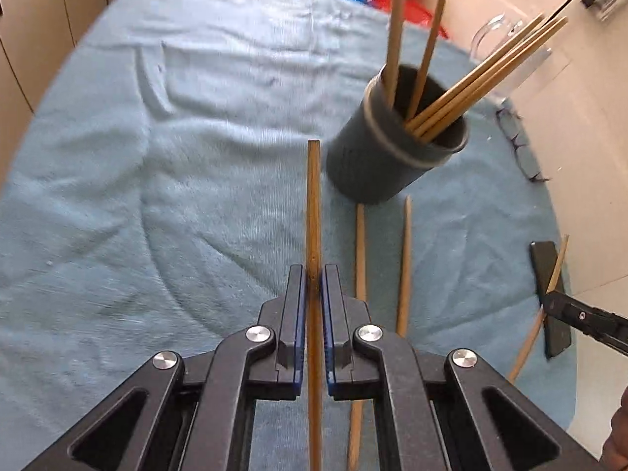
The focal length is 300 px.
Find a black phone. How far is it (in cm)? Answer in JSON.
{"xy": [542, 252], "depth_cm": 32.2}
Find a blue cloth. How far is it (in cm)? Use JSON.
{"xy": [148, 223], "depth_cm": 19.7}
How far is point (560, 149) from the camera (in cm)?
48.3
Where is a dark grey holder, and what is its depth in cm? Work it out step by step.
Location: (375, 157)
Endpoints: (357, 109), (421, 175)
Span in pixels = √((421 − 357)² + (175 − 109)²) = 92 px
True span ≈ 6.7 cm
Depth = focal length × true span ÷ span in pixels = 300 × 6.7 ÷ 92 = 21.8 cm
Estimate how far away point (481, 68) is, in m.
0.194
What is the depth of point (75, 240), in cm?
16.9
